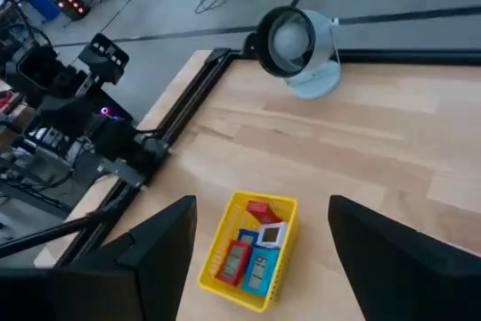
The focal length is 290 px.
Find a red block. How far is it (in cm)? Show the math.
Position in the image: (264, 212)
Edge pixels: (251, 200), (273, 222)
Size in pixels = sqrt((273 - 251)^2 + (222 - 200)^2) = 31 px
Physical size ≈ 4.9 cm
Depth = focal length * physical size / size in pixels = 290 * 4.9 / 31 = 45.8 cm
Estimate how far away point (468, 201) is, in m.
0.36
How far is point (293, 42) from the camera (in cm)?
47.2
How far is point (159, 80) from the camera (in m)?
2.80
